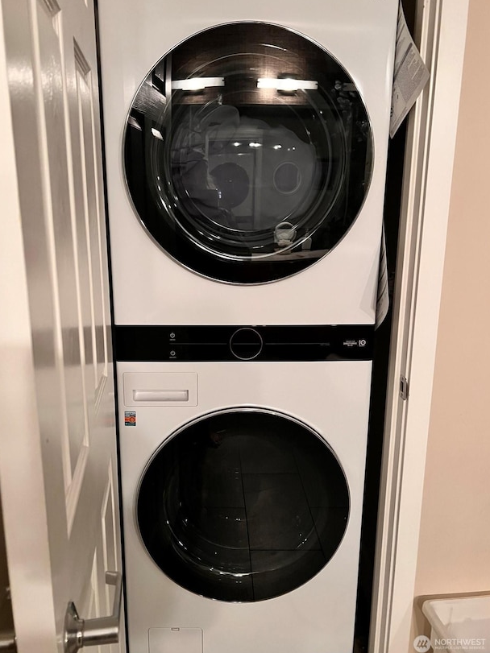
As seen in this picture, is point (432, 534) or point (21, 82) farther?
point (432, 534)

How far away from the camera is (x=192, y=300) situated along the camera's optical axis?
4.03 feet

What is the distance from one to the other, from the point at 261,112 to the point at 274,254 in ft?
1.03

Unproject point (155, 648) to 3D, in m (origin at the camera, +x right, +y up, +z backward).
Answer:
(-0.25, -0.89, -1.43)

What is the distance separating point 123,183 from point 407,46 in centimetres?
68

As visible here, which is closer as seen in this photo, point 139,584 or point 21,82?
point 21,82

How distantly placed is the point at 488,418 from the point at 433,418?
14 centimetres

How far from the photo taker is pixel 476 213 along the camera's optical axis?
1188mm

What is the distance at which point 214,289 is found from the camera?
122 centimetres

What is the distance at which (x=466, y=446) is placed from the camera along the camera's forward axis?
1.33 m

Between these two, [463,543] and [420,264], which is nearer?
[420,264]

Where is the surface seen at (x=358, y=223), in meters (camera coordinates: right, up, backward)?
(0.27, 0.24, -1.21)

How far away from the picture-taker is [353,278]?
1235 millimetres

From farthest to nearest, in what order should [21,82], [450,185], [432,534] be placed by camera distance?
1. [432,534]
2. [450,185]
3. [21,82]

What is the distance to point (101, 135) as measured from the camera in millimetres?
1112

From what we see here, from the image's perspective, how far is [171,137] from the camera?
1.13m

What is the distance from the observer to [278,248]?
1.19 m

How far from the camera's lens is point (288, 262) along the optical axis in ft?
3.94

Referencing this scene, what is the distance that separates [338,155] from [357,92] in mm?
138

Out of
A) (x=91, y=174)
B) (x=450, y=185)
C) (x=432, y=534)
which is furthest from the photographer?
(x=432, y=534)

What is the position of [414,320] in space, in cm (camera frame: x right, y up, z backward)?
(40, 2, -121)

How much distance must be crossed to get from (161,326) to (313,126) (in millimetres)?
579

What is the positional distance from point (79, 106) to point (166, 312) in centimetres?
54
